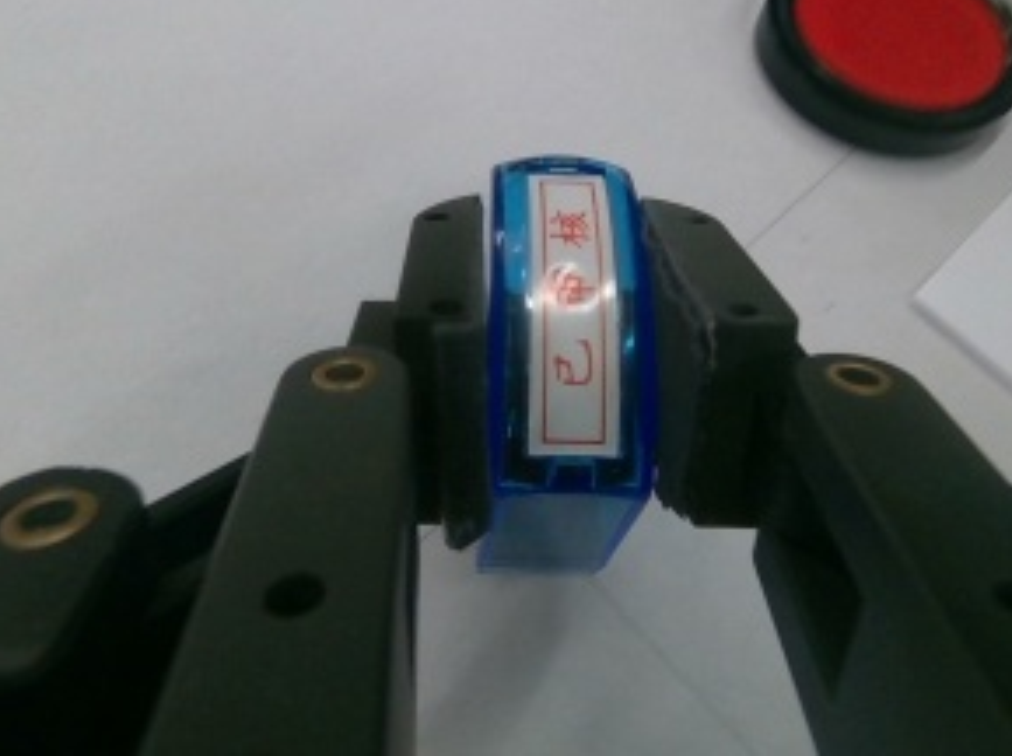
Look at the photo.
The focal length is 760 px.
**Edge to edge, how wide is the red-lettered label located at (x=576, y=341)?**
1.1 cm

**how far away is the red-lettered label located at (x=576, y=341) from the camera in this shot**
9.7 cm

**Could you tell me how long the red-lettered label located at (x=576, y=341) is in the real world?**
3.9 cm

